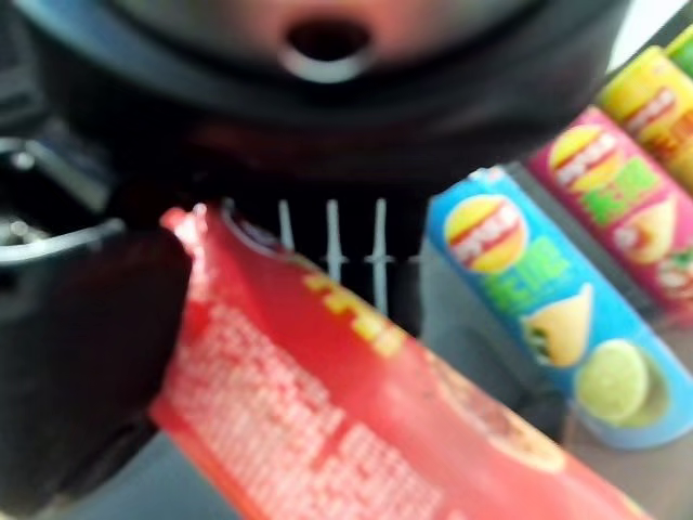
The camera sees the surface at 442,140 at a depth of 2.1in.
distance from the surface at 160,320 to the surface at 167,395 is roughly 1.0in
The straight-line distance between the surface at 325,405 and the surface at 442,140 is 2.4in.
Measured from the camera, the surface at 222,412 is 3.1in away.
The distance between the lens and the surface at 518,138 is 2.2in.
Out of the surface at 588,301 and the surface at 167,395, closest to the camera is the surface at 167,395.
